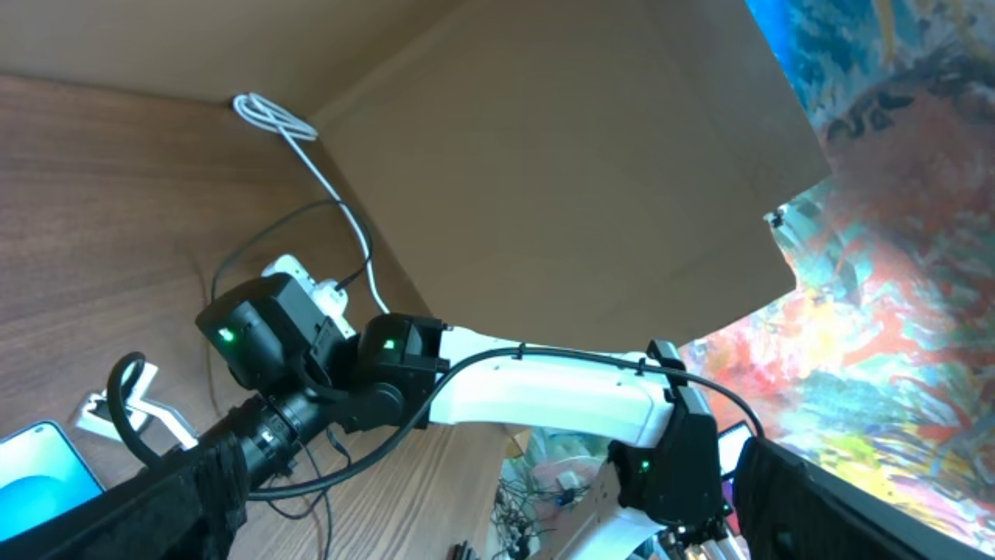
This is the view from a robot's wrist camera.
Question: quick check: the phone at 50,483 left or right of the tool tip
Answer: left

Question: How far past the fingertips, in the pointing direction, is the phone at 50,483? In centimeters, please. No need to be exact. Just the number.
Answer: 17

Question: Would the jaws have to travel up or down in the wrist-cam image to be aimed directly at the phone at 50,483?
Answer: down

